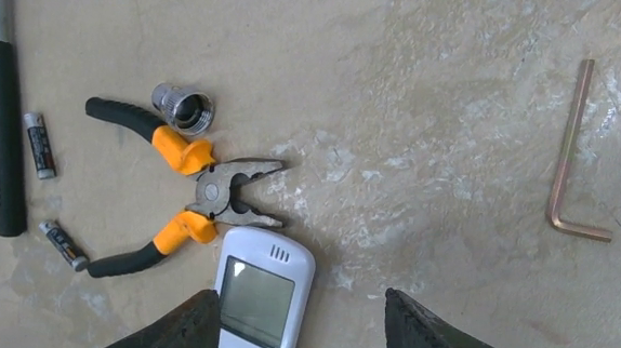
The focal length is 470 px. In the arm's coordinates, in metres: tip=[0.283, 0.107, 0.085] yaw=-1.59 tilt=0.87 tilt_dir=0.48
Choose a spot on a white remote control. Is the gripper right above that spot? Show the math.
White remote control: pixel (267, 267)
Spot straight below the gripper: (378, 269)
Offset right in the picture: about -0.043 m
Offset up in the picture: about 0.001 m
Picture right, in the arm's axes = (cos(yaw), sin(yaw)) = (cos(-1.59), sin(-1.59)) = (-0.019, -1.000)
Picture up, in the arm's axes = (-sin(yaw), cos(yaw)) = (1.000, -0.019)
Move = offset right * picture right + offset up * picture up = -0.043 * (-0.019, -1.000) + 0.001 * (1.000, -0.019) = (0.002, 0.043) m
New position = tip + move = (0.283, 0.107) + (0.002, 0.043) = (0.285, 0.150) m
Length of the move = sqrt(0.002^2 + 0.043^2) = 0.043 m
Lined up (within 0.02 m)? 0.043 >= 0.02, so no
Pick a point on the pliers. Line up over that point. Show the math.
Pliers: pixel (219, 176)
Spot straight below the gripper: (378, 269)
Offset right in the picture: about -0.076 m
Offset up in the picture: about 0.042 m
Picture right, in the arm's axes = (cos(yaw), sin(yaw)) = (cos(-1.59), sin(-1.59)) = (-0.019, -1.000)
Picture up, in the arm's axes = (-sin(yaw), cos(yaw)) = (1.000, -0.019)
Move = offset right * picture right + offset up * picture up = -0.076 * (-0.019, -1.000) + 0.042 * (1.000, -0.019) = (0.043, 0.075) m
New position = tip + move = (0.283, 0.107) + (0.043, 0.075) = (0.326, 0.182) m
Length of the move = sqrt(0.043^2 + 0.075^2) = 0.086 m
Lined up before moving (within 0.02 m)? 0.086 >= 0.02, so no
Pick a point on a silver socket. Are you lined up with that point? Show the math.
Silver socket: pixel (184, 105)
Spot straight below the gripper: (378, 269)
Offset right in the picture: about -0.089 m
Offset up in the picture: about 0.075 m
Picture right, in the arm's axes = (cos(yaw), sin(yaw)) = (cos(-1.59), sin(-1.59)) = (-0.019, -1.000)
Picture up, in the arm's axes = (-sin(yaw), cos(yaw)) = (1.000, -0.019)
Move = offset right * picture right + offset up * picture up = -0.089 * (-0.019, -1.000) + 0.075 * (1.000, -0.019) = (0.077, 0.088) m
New position = tip + move = (0.283, 0.107) + (0.077, 0.088) = (0.360, 0.195) m
Length of the move = sqrt(0.077^2 + 0.088^2) = 0.117 m
Lined up (within 0.02 m)? 0.117 >= 0.02, so no
